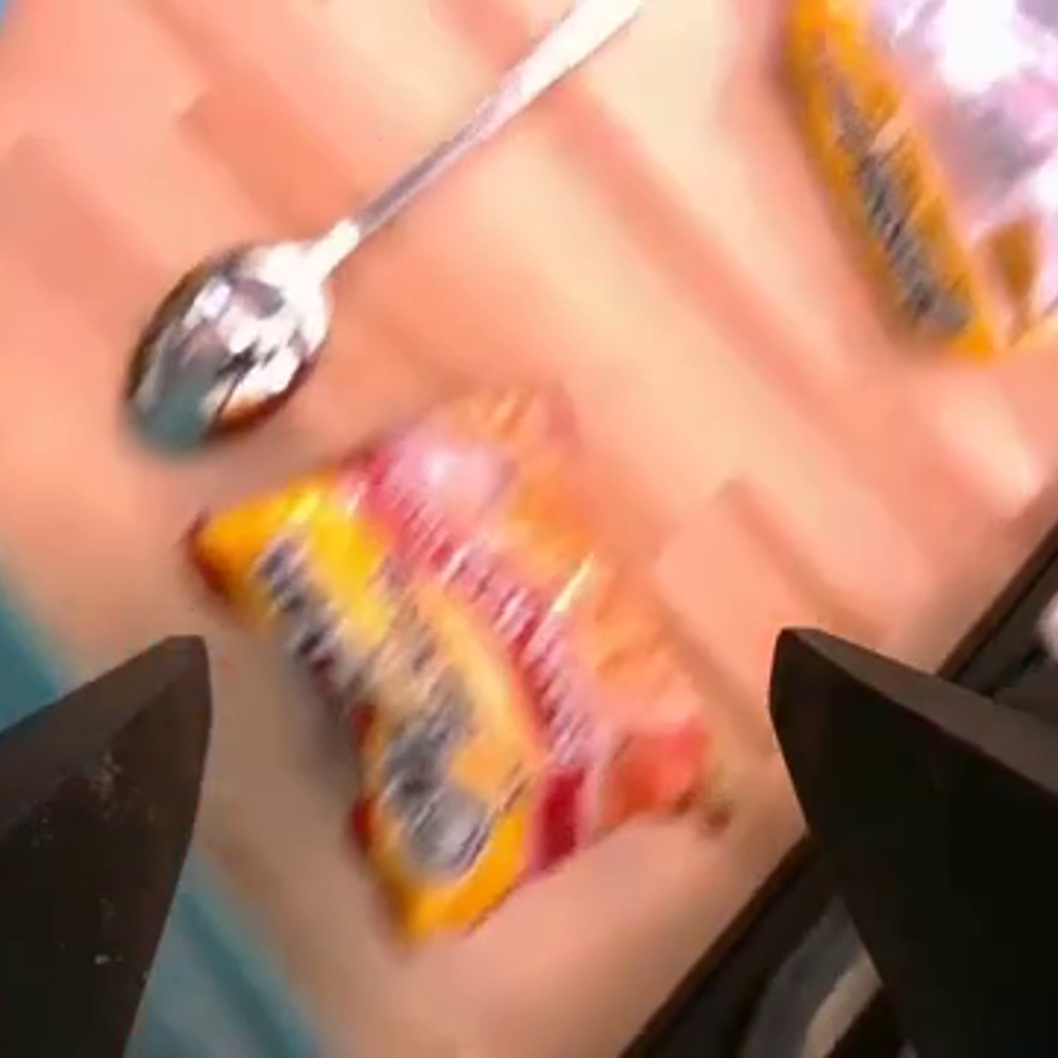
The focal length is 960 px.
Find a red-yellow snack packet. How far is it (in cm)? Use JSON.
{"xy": [459, 692], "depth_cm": 22.6}
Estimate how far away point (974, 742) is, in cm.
8.1
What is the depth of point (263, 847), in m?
0.259
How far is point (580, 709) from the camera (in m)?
0.238
